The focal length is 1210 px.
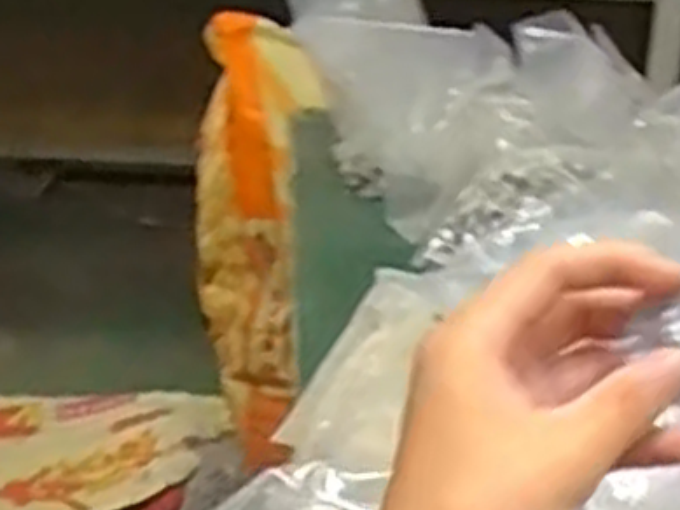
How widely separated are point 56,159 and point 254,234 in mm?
1300

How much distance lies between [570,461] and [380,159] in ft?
3.271

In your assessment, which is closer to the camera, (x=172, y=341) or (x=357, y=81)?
(x=357, y=81)

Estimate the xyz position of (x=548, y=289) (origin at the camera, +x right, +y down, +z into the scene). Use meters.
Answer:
(0.059, 0.010, 0.339)

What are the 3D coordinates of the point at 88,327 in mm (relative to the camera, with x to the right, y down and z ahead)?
(-523, 151, 2580)

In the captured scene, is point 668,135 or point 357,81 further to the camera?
point 357,81

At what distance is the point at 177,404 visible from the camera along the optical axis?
208.1 cm

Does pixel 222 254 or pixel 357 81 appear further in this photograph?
pixel 222 254

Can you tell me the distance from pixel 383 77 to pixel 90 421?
3.572ft

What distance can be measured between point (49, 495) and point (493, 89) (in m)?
1.054

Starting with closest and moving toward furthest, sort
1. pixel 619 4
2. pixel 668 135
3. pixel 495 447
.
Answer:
pixel 495 447 < pixel 668 135 < pixel 619 4

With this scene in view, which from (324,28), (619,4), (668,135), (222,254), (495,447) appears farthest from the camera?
(619,4)

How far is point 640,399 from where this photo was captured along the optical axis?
0.326 meters

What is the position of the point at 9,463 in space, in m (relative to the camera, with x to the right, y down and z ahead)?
(-0.526, 0.334, 1.993)

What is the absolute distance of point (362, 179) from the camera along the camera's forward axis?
130.6 centimetres

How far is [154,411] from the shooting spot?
2.085 m

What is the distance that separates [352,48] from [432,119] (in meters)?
0.112

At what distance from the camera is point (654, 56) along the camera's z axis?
1417mm

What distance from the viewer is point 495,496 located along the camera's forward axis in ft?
0.992

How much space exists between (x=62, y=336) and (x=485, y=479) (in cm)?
232.2

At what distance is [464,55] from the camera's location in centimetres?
128.3

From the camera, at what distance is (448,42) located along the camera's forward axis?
1.279 m

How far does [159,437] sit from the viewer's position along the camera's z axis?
2034 mm
